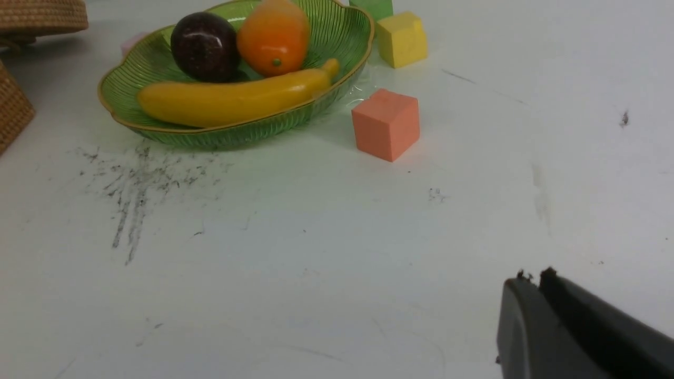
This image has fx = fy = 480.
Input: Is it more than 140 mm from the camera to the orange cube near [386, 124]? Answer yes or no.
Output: Yes
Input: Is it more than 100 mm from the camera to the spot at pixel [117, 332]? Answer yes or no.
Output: Yes
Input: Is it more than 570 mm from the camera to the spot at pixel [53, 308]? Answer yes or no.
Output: No
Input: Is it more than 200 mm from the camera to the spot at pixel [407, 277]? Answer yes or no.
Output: Yes
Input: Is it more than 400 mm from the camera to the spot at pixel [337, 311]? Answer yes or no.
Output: No
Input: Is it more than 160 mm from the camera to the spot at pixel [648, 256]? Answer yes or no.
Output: Yes
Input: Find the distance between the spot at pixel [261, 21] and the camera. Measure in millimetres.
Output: 414 mm
